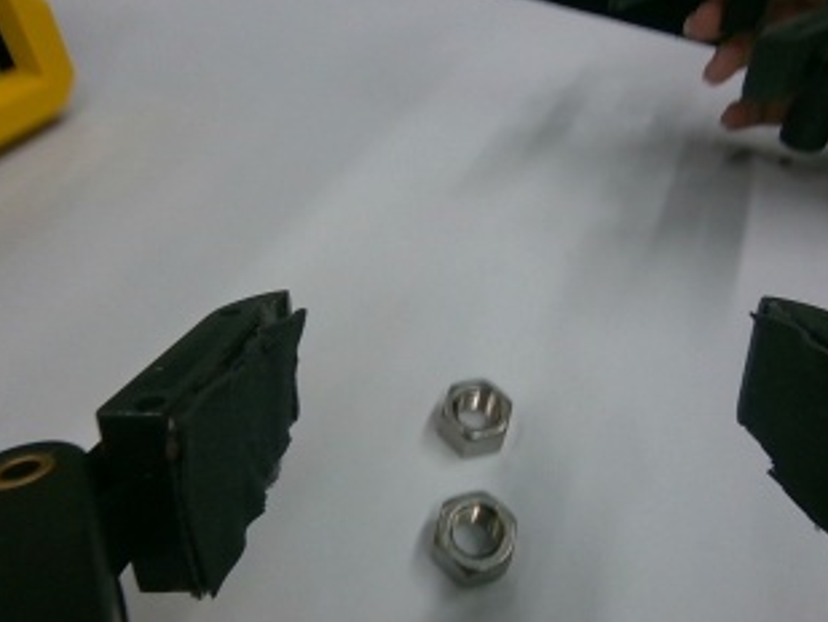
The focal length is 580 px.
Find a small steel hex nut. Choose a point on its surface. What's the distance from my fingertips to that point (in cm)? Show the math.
Where the fingertips would meet: at (515, 347), depth ≈ 11.4 cm
Small steel hex nut: at (475, 529), depth ≈ 16.4 cm
Forward = object depth - fingertip depth = 16.4 - 11.4 = 5.0 cm
Right of the fingertips ≈ -0.7 cm
Down from the fingertips ≈ 5.5 cm
Total distance = sqrt(forward^2 + right^2 + down^2) = sqrt(5.0^2 + (-0.7)^2 + 5.5^2) = 7.5 cm
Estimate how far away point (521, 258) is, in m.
0.25
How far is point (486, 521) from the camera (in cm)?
16.3
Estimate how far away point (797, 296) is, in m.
0.25
